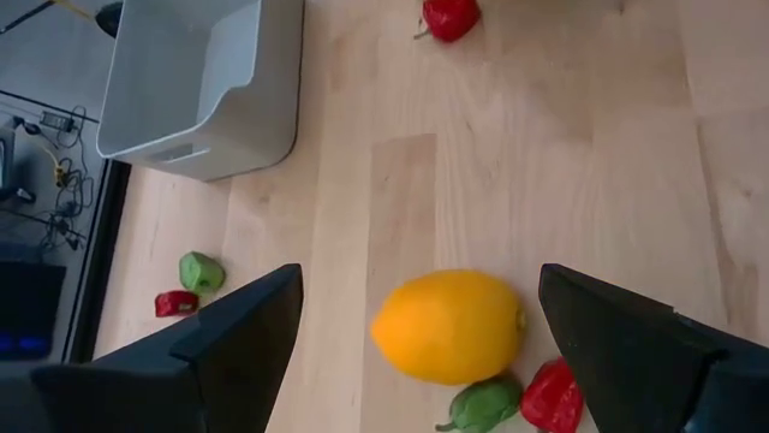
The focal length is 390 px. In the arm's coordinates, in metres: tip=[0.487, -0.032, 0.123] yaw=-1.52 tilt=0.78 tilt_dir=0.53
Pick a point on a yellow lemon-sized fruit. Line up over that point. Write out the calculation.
Yellow lemon-sized fruit: pixel (447, 325)
Where the gripper would land: (482, 312)
Offset right in the image ≈ -0.015 m
Offset up in the image ≈ -0.005 m
Image right, in the arm's axes = (cos(yaw), sin(yaw)) = (cos(-1.52), sin(-1.52)) = (0.051, -0.999)
Image up, in the arm's axes = (-sin(yaw), cos(yaw)) = (0.999, 0.051)
Move = offset right * image right + offset up * image up = -0.015 * (0.051, -0.999) + (-0.005) * (0.999, 0.051) = (-0.006, 0.015) m
New position = tip + move = (0.487, -0.032) + (-0.006, 0.015) = (0.481, -0.017) m
Distance to move = sqrt((-0.006)^2 + 0.015^2) = 0.016 m
Already lined up (within 0.02 m)? 0.016 < 0.02, so yes
